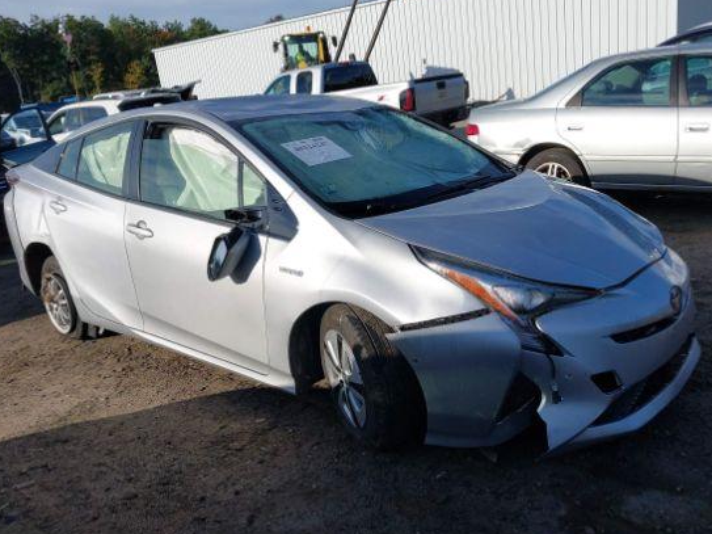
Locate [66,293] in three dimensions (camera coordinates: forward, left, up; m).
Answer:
(5.16, 2.01, -0.18)

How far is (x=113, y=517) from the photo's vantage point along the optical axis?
3.12m

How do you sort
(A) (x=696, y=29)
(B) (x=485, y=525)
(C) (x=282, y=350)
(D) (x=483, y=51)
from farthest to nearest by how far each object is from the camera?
1. (D) (x=483, y=51)
2. (A) (x=696, y=29)
3. (C) (x=282, y=350)
4. (B) (x=485, y=525)

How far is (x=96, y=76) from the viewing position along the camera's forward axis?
52453 millimetres

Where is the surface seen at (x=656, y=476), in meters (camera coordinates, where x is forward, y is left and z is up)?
(2.92, -1.19, -0.83)

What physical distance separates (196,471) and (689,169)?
484 centimetres

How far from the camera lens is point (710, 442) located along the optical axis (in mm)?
3103

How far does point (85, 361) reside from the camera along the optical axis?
504 cm

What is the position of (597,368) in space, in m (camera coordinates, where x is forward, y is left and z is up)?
(2.80, -0.92, -0.38)

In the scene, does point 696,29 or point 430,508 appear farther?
point 696,29

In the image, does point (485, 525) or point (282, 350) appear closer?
point (485, 525)

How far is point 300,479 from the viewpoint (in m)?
3.24

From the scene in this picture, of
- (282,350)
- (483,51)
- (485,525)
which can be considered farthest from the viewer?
(483,51)

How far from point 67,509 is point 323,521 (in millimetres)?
1166

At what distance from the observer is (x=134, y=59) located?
2272 inches

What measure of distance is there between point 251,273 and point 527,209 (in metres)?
1.35

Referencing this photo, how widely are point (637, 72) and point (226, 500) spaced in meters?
5.33

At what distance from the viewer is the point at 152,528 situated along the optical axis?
3.01 meters

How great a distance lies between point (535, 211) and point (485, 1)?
67.2 ft

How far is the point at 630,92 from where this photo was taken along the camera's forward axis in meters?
6.61

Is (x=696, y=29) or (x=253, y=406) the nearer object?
(x=253, y=406)

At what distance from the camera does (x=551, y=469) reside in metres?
3.06

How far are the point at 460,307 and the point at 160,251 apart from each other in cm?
186
